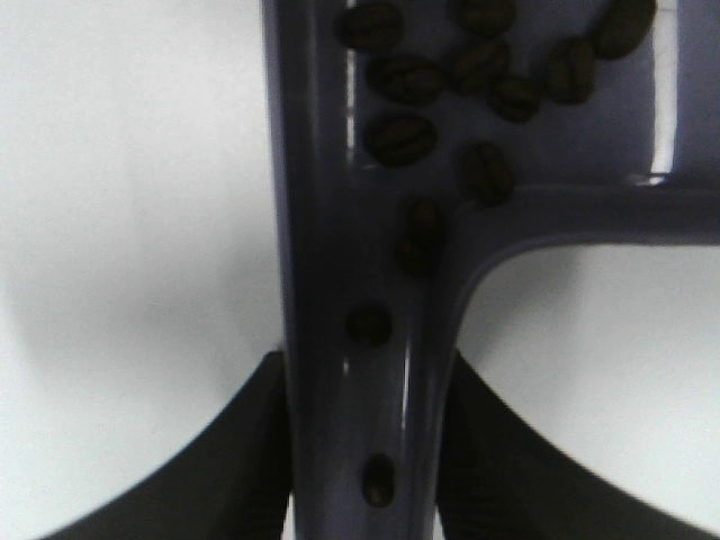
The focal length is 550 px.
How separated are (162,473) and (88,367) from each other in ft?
0.206

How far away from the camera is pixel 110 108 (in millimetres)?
104

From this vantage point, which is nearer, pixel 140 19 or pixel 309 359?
pixel 140 19

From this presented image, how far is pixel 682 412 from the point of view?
13.1cm

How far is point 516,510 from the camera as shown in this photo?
0.211 feet

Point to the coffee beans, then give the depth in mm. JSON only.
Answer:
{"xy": [399, 136], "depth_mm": 112}

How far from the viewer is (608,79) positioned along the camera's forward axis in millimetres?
113

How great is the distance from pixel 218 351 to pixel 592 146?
0.302 ft

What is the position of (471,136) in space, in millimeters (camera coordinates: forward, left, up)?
(116, -24, 23)

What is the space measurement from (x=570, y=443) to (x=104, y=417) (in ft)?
0.366

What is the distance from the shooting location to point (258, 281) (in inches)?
4.68

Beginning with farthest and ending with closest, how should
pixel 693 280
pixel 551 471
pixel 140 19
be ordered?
pixel 693 280
pixel 140 19
pixel 551 471

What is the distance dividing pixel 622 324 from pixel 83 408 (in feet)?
0.407

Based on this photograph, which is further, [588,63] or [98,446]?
[98,446]

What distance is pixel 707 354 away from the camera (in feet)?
0.410

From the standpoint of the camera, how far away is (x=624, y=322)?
4.80 inches

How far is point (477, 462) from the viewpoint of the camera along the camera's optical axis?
8.1 centimetres

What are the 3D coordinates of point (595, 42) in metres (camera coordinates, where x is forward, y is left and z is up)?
(0.108, -0.046, 0.039)
